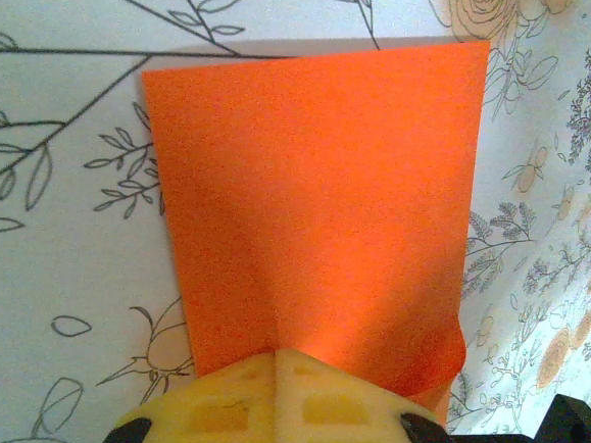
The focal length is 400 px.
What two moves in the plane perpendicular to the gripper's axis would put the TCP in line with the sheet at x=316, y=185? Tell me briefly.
Move 0.009 metres right and 0.042 metres up.
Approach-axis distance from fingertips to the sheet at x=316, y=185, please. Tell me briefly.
That'd be 0.011 metres.
